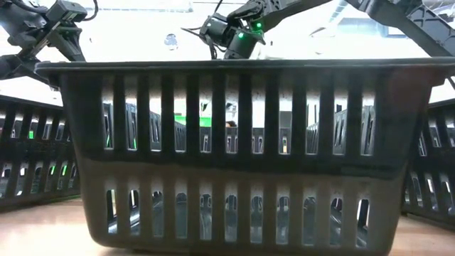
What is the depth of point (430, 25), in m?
0.402
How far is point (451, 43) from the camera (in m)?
0.389
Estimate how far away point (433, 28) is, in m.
0.400
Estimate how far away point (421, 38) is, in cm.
42.0
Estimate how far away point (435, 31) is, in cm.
39.9
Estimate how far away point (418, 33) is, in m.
0.418
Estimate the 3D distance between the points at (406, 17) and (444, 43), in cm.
7.7
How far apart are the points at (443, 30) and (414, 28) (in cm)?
4.0
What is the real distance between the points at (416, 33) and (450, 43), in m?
0.054
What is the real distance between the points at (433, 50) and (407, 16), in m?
0.076
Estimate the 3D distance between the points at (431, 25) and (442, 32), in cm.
2.1
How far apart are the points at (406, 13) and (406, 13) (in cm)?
0.1
